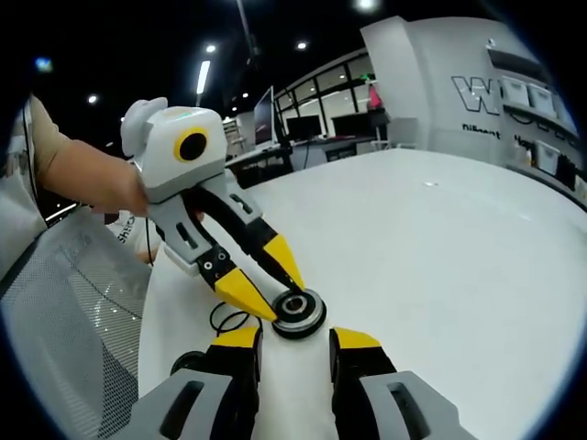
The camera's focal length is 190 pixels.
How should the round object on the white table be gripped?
Close the jaws gently on opposite sides of its outer rim and keep it level while lifting.
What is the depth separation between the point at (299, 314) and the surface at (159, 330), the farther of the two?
approximately 21 mm
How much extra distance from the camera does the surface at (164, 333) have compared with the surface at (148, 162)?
approximately 52 mm
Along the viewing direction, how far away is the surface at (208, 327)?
approximately 153 mm
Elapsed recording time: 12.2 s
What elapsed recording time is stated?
12.2 seconds
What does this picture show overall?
A fisheye view over a white table shows a hand-held gripper with yellow-tipped jaws reaching for a round metal-and-black object, with another pair of yellow-tipped jaws at the bottom edge and an office-like room behind.
